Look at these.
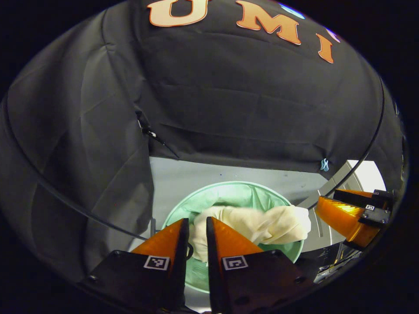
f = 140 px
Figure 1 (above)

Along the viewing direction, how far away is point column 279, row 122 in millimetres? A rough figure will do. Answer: 732 mm.
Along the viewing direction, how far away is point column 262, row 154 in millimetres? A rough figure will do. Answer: 984 mm.
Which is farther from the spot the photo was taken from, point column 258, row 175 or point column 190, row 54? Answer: Point column 258, row 175.
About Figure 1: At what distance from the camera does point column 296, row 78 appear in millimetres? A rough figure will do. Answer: 489 mm.
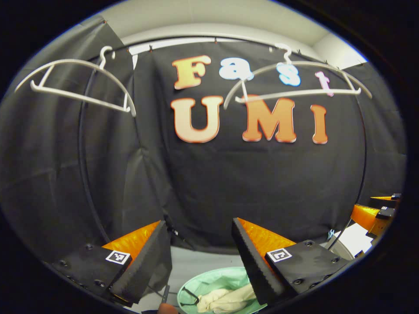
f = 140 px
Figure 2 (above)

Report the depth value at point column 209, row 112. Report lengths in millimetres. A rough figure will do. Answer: 767 mm.
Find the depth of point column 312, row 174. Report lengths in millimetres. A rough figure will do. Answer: 733 mm.
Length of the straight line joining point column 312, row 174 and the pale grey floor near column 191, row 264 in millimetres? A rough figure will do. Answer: 1192 mm.
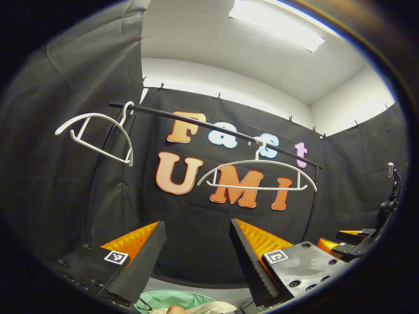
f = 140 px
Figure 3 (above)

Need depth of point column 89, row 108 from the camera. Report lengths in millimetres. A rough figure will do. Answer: 396 mm.
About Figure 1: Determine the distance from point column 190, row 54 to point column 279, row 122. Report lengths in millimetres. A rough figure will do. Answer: 626 mm.
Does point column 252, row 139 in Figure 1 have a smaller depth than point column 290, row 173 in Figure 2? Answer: No.
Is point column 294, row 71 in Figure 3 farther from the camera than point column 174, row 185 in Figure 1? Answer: Yes.
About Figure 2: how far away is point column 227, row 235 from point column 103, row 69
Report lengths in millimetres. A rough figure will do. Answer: 1464 mm.
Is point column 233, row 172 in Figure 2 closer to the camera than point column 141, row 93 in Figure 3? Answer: Yes.
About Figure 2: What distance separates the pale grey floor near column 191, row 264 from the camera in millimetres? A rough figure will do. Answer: 817 mm.
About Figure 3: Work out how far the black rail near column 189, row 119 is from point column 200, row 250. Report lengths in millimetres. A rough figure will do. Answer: 964 mm.
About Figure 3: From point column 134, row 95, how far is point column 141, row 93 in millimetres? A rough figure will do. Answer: 141 mm.
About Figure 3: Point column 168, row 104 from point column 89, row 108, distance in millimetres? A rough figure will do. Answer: 775 mm.
